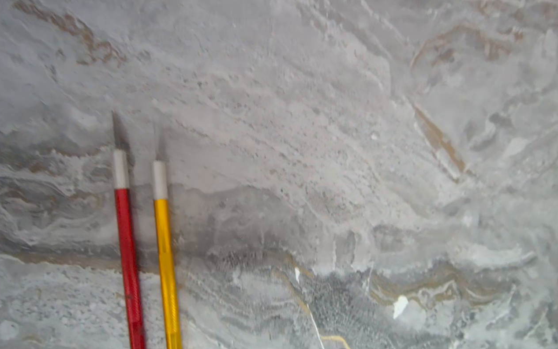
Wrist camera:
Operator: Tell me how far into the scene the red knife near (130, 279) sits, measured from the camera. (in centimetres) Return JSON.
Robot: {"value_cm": 16.0}
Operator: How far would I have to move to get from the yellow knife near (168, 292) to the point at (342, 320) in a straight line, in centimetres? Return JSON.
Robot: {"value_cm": 9.7}
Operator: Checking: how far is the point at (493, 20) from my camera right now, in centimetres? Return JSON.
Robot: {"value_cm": 18.6}
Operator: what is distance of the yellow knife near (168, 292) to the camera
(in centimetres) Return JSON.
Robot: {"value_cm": 16.1}
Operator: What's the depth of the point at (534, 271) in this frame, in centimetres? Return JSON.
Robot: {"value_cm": 16.4}
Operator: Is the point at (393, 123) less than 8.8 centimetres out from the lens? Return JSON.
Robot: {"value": false}
